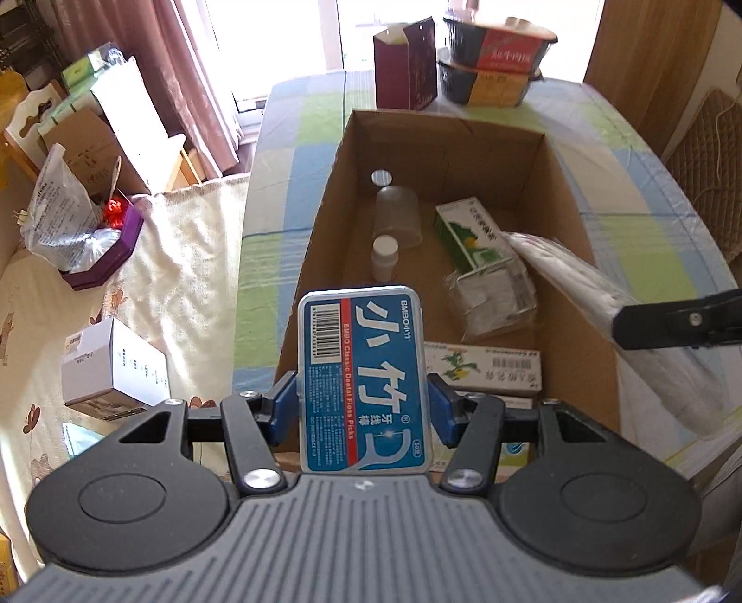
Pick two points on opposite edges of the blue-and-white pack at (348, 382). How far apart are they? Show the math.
Real size ≈ 5.1 cm
Endpoints: (298, 386), (424, 378)
Size in pixels = sqrt((424 - 298)^2 + (386 - 378)^2) = 126 px
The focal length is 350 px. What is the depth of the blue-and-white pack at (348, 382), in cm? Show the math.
Distance from the camera = focal length * real size / size in pixels = 350 * 5.1 / 126 = 14.2 cm
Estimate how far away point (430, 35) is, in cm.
42.4
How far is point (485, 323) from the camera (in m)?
0.31
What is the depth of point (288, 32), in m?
1.28
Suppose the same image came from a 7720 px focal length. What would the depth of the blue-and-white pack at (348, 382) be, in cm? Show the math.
Distance from the camera = focal length * real size / size in pixels = 7720 * 5.1 / 126 = 312.5 cm
